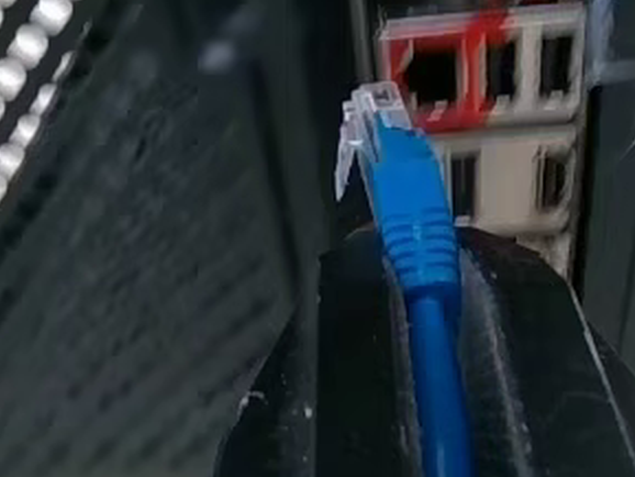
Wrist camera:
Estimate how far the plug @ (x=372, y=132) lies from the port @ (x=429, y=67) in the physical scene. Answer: My estimate is 3.3 cm.
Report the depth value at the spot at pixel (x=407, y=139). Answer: About 10.6 cm from the camera.
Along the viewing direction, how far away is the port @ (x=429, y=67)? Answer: I'd say 13.9 cm.
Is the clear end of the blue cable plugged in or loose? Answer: Loose, not plugged in
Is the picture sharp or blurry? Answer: It is rather blurry and low in detail, especially in the background.
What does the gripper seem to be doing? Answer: Plugging in or unplugging a network cable
